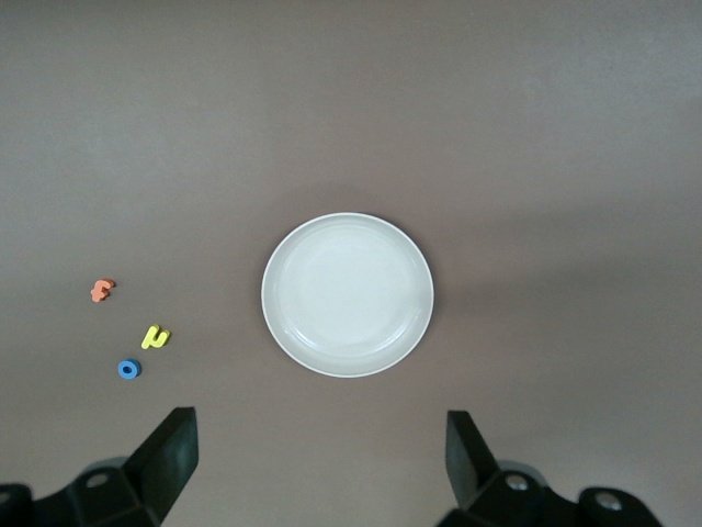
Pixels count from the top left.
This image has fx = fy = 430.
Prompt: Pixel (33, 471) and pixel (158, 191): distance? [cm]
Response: 43.7 cm or so.

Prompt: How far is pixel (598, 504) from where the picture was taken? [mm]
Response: Looks like 94 mm.

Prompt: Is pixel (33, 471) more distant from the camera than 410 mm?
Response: Yes.

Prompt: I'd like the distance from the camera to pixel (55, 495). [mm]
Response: It's about 105 mm away.

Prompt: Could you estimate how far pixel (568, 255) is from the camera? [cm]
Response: I'd say 49.8 cm.

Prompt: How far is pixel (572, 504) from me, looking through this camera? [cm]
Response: Pixel (572, 504) sits about 10.3 cm away.

